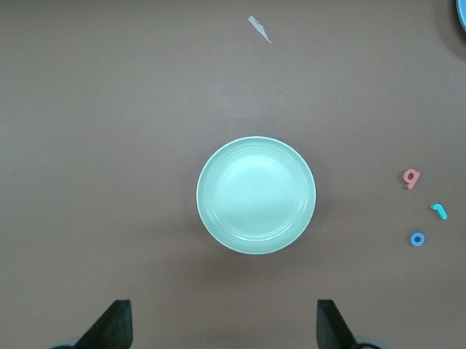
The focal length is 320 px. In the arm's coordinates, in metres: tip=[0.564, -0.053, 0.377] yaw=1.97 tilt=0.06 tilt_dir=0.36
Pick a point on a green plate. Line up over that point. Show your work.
Green plate: pixel (255, 196)
Spot straight below the gripper: (239, 192)
Error right in the picture: about 0.028 m
Error up in the picture: about -0.008 m
Picture right, in the arm's axes = (cos(yaw), sin(yaw)) = (cos(1.97), sin(1.97)) = (-0.389, 0.921)
Picture up, in the arm's axes = (-sin(yaw), cos(yaw)) = (-0.921, -0.389)
Move = error right * picture right + error up * picture up = 0.028 * (-0.389, 0.921) + (-0.008) * (-0.921, -0.389) = (-0.004, 0.029) m
New position = tip + move = (0.564, -0.053) + (-0.004, 0.029) = (0.560, -0.024) m
Length of the move = sqrt((-0.004)^2 + 0.029^2) = 0.029 m
Already lined up (within 0.02 m)? 0.029 >= 0.02, so no
